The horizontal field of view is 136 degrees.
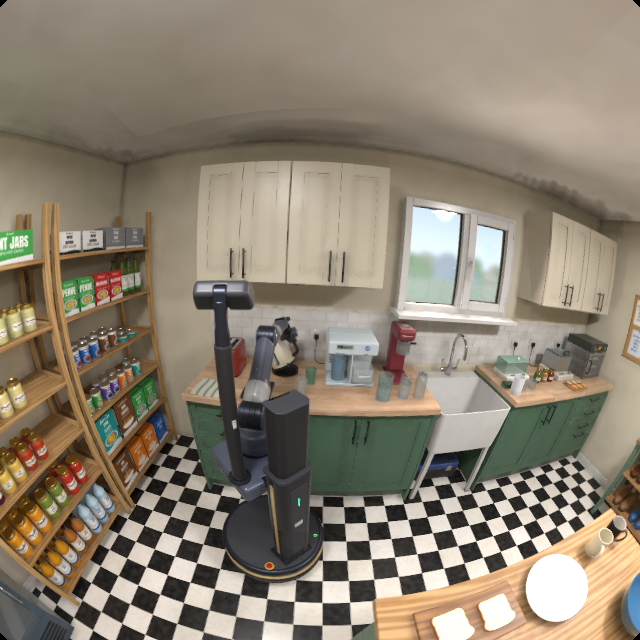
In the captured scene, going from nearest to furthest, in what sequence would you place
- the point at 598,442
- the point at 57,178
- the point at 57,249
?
the point at 57,249 < the point at 57,178 < the point at 598,442

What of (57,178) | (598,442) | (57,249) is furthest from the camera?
(598,442)

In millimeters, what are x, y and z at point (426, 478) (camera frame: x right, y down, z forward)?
(888, 1321, 1860)

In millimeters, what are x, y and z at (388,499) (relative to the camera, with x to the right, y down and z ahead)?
(519, 1361, 1688)

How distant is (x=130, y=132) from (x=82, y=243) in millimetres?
724

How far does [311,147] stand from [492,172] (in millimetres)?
1373

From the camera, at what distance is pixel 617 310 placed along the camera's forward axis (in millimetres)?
1442

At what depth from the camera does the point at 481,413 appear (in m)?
1.405

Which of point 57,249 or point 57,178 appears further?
point 57,178

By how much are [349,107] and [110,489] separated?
111.02 inches

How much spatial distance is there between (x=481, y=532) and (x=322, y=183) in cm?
253.6

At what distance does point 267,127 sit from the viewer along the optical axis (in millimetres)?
1303

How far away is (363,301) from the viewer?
6.076ft

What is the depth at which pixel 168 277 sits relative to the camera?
5.946 feet

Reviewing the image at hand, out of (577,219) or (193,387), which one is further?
(577,219)

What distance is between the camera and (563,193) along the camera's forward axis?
1.402m

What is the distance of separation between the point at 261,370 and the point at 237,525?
1.007 meters

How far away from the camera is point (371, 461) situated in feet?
5.075

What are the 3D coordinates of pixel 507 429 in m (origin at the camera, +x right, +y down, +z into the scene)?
(1.340, 0.782, 1.493)

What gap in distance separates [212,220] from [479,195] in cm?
185.5

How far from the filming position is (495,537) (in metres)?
1.177

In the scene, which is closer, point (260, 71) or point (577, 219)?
point (260, 71)

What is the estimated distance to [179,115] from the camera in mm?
1005
